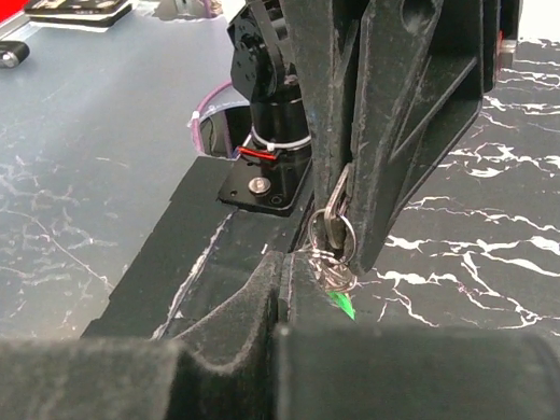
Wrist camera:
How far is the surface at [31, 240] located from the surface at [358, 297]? 28.3 cm
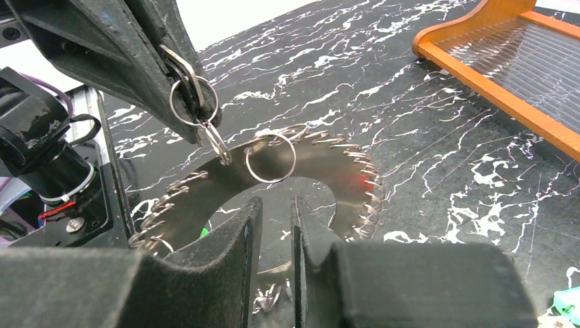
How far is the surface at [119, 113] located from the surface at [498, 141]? 55.1 cm
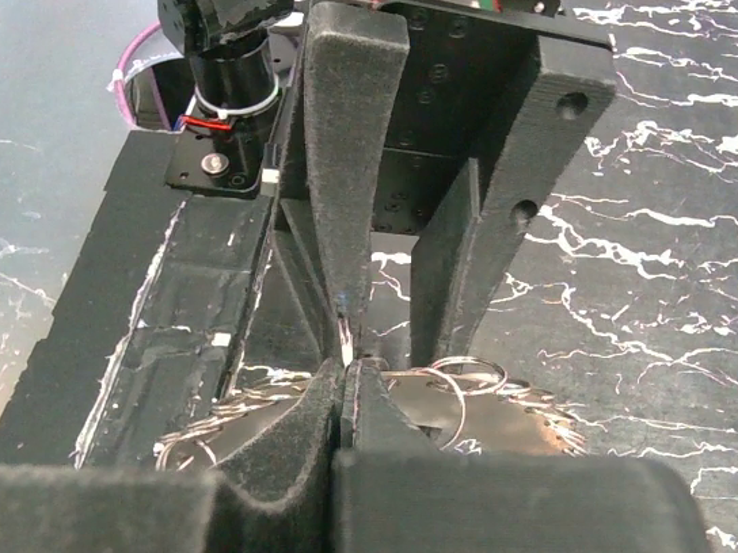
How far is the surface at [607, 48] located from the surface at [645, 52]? 46.0 cm
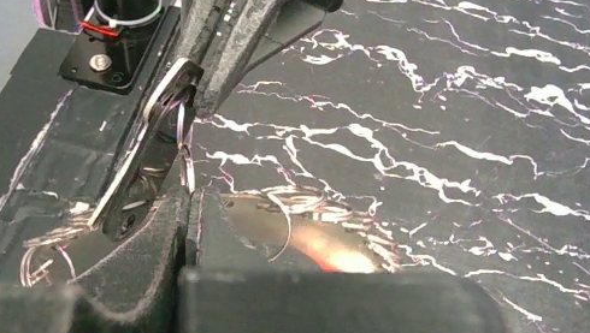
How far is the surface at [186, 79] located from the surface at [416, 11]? 47.9 cm
